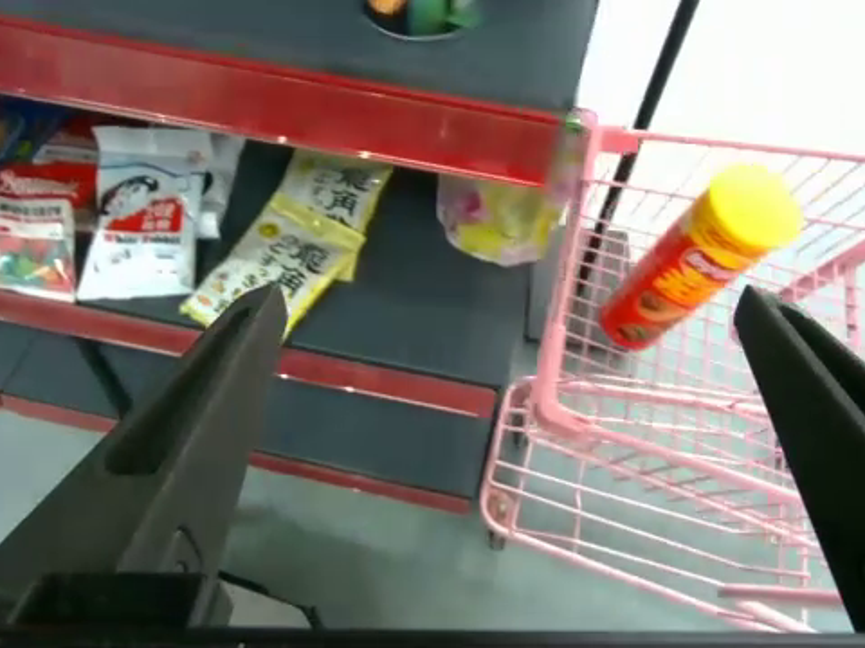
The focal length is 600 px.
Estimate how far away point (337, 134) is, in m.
0.306
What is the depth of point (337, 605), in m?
1.016
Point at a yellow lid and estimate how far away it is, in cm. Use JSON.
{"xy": [755, 207], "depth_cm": 40.8}
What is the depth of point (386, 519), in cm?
107.2
